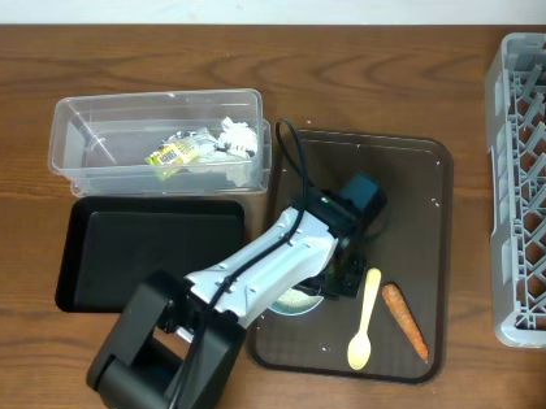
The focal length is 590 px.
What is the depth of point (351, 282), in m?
0.790
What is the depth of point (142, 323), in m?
0.462
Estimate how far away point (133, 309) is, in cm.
46.4
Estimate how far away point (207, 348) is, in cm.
44.7
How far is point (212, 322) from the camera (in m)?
0.453
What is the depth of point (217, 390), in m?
0.487
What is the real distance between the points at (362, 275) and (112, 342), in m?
0.389
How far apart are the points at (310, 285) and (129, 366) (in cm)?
34.8
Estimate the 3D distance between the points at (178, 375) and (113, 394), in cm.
6.2
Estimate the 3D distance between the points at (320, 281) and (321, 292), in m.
0.046
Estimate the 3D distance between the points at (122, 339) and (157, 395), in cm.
5.2
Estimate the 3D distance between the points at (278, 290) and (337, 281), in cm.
22.7
